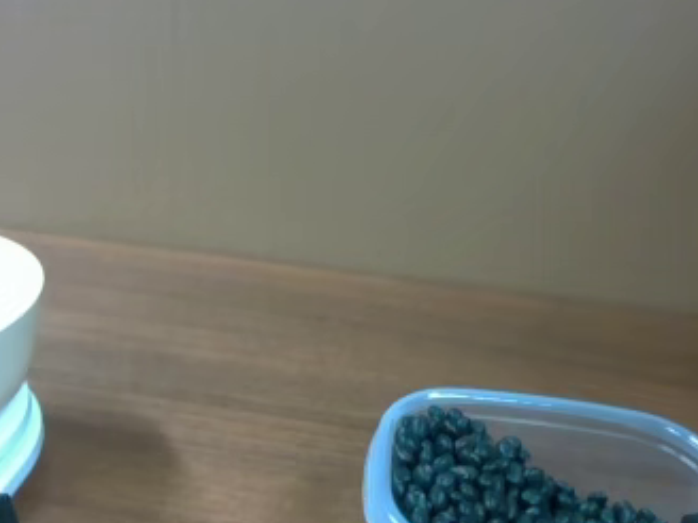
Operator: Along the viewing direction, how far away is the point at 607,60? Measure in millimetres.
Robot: Looking through the camera, the point at 607,60 is about 553 mm away.
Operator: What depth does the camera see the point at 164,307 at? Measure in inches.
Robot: Seen from the camera, the point at 164,307 lies at a depth of 21.3 in.
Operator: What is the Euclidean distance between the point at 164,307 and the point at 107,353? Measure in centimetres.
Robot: Straight-line distance, the point at 164,307 to the point at 107,353: 7.7 cm.
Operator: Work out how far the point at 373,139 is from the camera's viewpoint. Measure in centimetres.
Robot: From the lens, the point at 373,139 is about 59.6 cm away.
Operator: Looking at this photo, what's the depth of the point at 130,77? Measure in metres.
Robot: Along the camera's viewing axis, the point at 130,77 is 0.597 m out.
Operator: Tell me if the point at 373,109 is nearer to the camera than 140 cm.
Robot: yes
